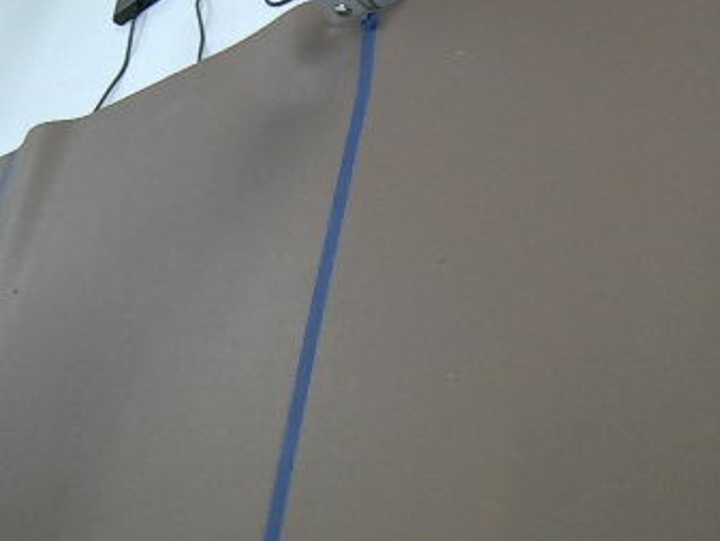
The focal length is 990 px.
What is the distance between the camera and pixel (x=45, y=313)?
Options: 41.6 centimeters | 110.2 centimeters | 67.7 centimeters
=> 67.7 centimeters
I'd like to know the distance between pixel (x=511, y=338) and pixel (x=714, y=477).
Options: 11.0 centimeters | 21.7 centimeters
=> 11.0 centimeters
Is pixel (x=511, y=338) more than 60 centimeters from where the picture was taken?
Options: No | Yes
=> No
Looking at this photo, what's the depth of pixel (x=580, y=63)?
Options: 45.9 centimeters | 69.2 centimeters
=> 45.9 centimeters
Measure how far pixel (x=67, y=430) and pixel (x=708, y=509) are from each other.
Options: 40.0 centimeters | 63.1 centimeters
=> 40.0 centimeters
